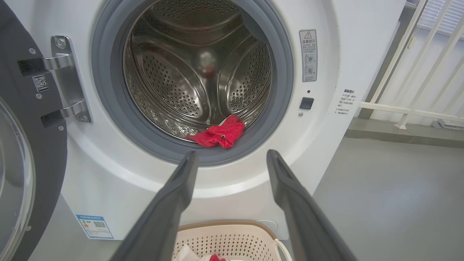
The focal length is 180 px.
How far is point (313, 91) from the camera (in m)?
0.311
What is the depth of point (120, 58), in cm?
28.8
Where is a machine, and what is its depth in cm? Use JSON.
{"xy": [120, 85], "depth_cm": 30.7}
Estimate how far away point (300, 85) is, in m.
0.304
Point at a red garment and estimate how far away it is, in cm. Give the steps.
Location: (221, 135)
Edges: (200, 145), (244, 124)
Apparent size = sqrt((244 - 200)^2 + (145 - 124)^2) = 49 px
Real size ≈ 10.8 cm
Depth = focal length * real size / apparent size = 180 * 10.8 / 49 = 39.7 cm
